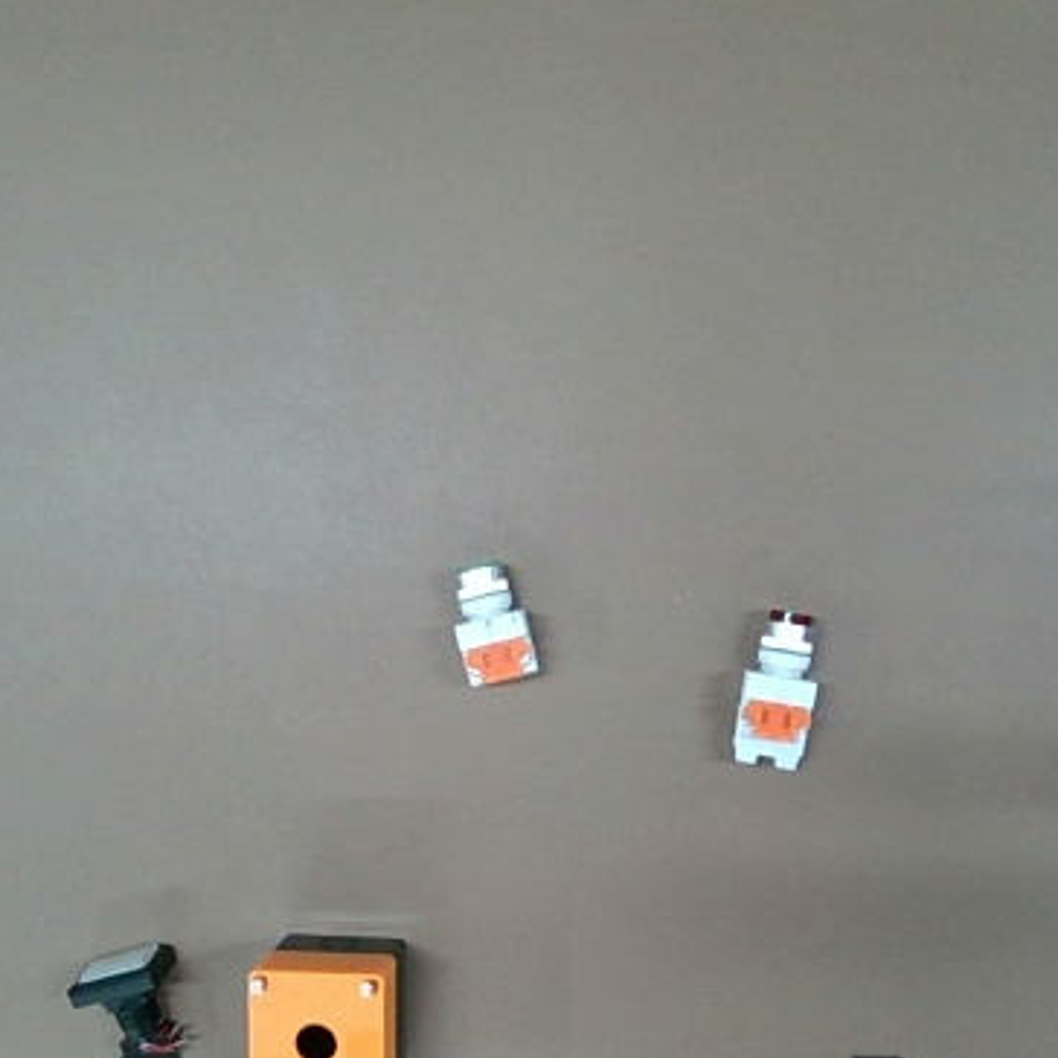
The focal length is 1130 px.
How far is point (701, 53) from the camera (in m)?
0.588
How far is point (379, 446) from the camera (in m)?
0.613
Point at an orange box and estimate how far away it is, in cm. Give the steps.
Position in the image: (324, 989)
Endpoints: (248, 1026), (399, 1026)
Span in pixels = 399 − 248 = 151 px
True span ≈ 7.8 cm
Distance = focal length × true span / span in pixels = 1130 × 7.8 / 151 = 58.4 cm
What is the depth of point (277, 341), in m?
0.608
